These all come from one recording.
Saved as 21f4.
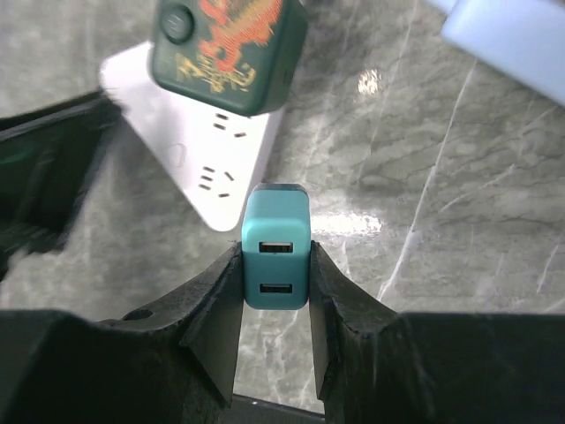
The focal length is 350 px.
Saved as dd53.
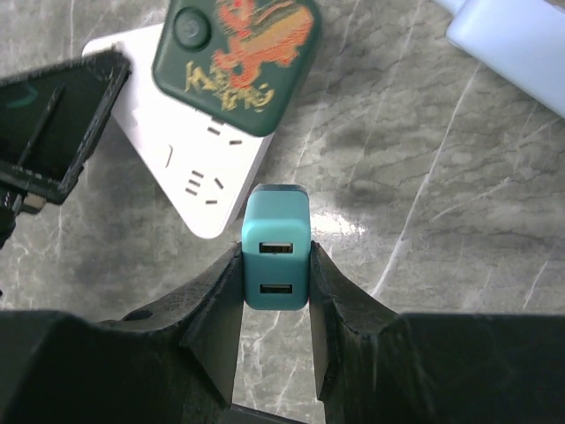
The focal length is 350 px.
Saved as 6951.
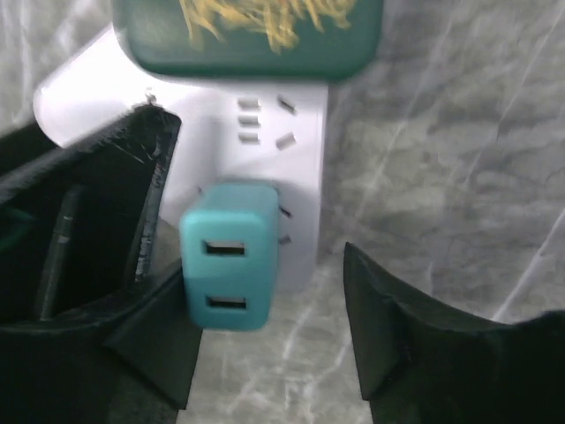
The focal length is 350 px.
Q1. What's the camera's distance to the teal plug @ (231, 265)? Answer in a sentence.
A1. The camera sees the teal plug @ (231, 265) at a depth of 10.3 centimeters.

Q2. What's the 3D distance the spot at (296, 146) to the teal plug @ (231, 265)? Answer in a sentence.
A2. The distance from the spot at (296, 146) to the teal plug @ (231, 265) is 5.4 centimeters.

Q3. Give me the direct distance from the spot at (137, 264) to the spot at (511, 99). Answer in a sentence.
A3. As the crow flies, the spot at (137, 264) to the spot at (511, 99) is 15.3 centimeters.

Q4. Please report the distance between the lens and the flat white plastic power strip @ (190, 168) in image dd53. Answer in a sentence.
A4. From where the picture was taken, the flat white plastic power strip @ (190, 168) in image dd53 is about 21.5 centimeters away.

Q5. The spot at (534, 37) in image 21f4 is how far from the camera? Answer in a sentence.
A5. The distance from the camera to the spot at (534, 37) in image 21f4 is 13.7 centimeters.

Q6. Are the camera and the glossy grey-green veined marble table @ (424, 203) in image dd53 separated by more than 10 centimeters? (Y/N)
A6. Y

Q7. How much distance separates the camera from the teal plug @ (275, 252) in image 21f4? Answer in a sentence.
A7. The camera is separated from the teal plug @ (275, 252) in image 21f4 by 12.7 centimeters.

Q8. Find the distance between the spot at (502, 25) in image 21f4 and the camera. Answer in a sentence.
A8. The depth of the spot at (502, 25) in image 21f4 is 14.0 centimeters.

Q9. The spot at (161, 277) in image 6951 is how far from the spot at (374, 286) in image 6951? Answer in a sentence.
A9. Between the spot at (374, 286) in image 6951 and the spot at (161, 277) in image 6951, the distance is 6.2 centimeters.

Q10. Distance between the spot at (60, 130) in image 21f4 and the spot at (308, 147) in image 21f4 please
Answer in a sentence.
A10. The distance of the spot at (60, 130) in image 21f4 from the spot at (308, 147) in image 21f4 is about 14.3 centimeters.

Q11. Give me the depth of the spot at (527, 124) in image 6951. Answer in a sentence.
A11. Seen from the camera, the spot at (527, 124) in image 6951 lies at a depth of 13.9 centimeters.

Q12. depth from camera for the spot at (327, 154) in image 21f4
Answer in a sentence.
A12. The camera sees the spot at (327, 154) in image 21f4 at a depth of 22.9 centimeters.

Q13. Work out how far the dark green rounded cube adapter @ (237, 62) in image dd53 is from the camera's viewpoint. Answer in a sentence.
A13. The distance between the lens and the dark green rounded cube adapter @ (237, 62) in image dd53 is 14.1 centimeters.

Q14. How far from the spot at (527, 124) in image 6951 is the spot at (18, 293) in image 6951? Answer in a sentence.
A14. The distance of the spot at (18, 293) in image 6951 from the spot at (527, 124) in image 6951 is about 18.6 centimeters.

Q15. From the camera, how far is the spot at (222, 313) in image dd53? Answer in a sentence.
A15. The camera sees the spot at (222, 313) in image dd53 at a depth of 7.8 centimeters.

